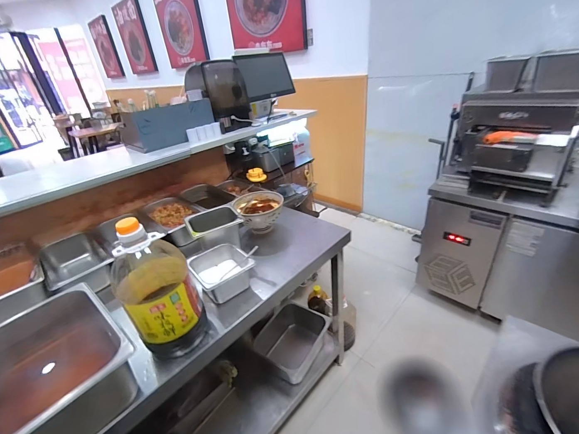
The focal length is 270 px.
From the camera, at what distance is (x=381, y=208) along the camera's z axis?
2.573 meters

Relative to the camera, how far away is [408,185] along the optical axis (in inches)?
90.13

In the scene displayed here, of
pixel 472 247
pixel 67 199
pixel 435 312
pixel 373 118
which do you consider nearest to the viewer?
pixel 67 199

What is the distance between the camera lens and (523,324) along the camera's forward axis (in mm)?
1434

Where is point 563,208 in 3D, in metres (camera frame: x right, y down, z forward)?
(1.268, -0.039, 1.270)

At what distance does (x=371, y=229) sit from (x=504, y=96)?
4.915ft

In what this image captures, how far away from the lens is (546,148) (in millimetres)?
1024

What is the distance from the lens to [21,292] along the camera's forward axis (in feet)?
2.381

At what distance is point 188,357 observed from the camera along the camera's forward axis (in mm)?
668

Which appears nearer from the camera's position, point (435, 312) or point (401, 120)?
point (435, 312)

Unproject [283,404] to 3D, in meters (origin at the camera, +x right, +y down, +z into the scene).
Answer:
(-0.026, 0.803, 1.173)

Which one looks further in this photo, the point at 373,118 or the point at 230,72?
the point at 373,118

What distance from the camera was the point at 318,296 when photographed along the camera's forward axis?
1502 millimetres

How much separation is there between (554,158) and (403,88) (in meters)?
1.272

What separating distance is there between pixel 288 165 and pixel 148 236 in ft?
3.478

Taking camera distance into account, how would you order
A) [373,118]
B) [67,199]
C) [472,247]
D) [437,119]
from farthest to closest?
[373,118] → [437,119] → [472,247] → [67,199]

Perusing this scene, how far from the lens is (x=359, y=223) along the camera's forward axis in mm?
2578

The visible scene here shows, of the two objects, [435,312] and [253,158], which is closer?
[253,158]

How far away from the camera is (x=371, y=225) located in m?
2.543

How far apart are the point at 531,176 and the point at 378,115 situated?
1.346m

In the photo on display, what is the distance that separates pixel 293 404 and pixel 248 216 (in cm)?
81.7

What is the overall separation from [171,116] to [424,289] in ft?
5.633

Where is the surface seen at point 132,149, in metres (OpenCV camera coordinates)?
(-0.753, -0.323, 1.315)
